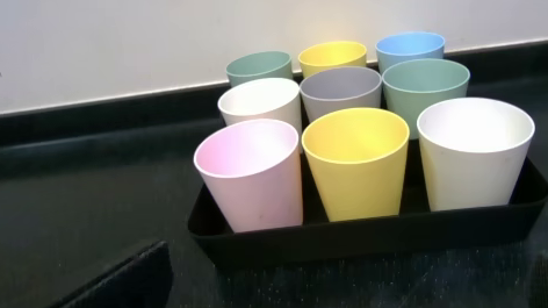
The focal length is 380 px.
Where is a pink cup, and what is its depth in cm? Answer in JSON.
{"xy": [251, 174], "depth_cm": 24.1}
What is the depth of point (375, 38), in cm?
46.2
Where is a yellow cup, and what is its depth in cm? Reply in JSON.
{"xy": [355, 163], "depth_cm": 23.6}
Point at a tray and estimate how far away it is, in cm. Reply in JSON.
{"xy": [361, 237], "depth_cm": 26.8}
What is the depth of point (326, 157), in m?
0.29
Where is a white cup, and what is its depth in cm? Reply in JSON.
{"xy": [475, 154], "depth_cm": 23.3}
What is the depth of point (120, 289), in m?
0.09
